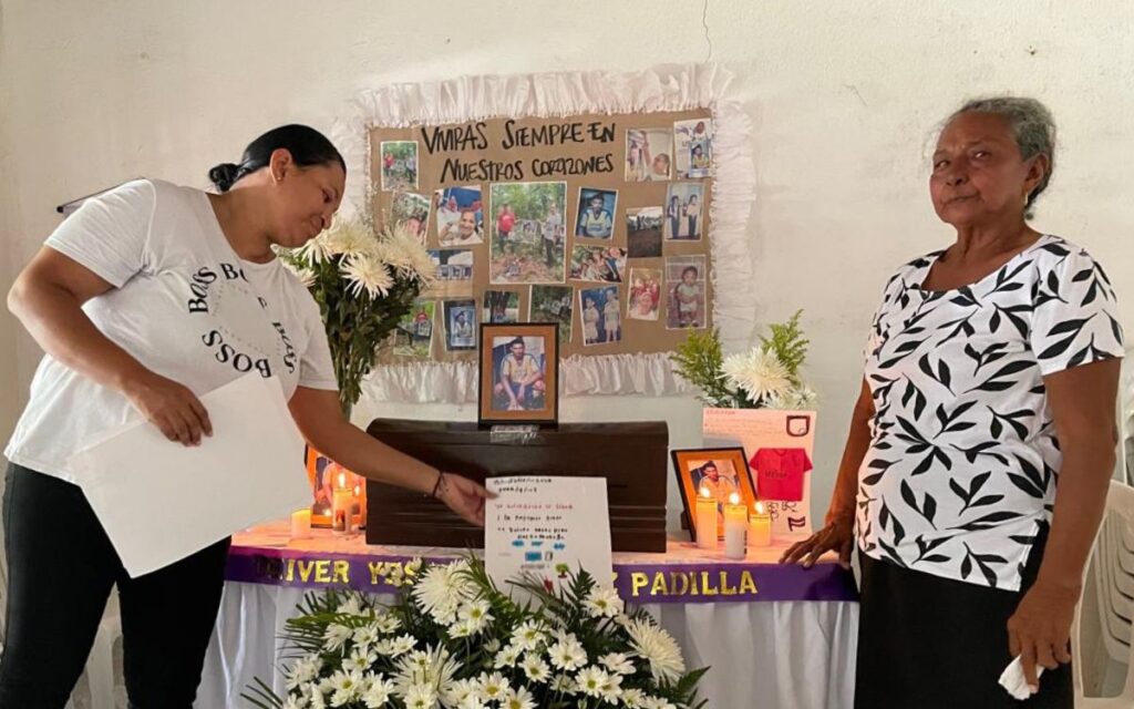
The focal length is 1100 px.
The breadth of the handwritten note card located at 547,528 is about 21 cm.
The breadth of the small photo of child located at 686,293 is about 9 cm.
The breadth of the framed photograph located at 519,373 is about 18 cm.
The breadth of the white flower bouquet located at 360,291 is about 27 cm.
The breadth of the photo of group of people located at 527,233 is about 17 cm.
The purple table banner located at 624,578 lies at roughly 187 cm from the camera.
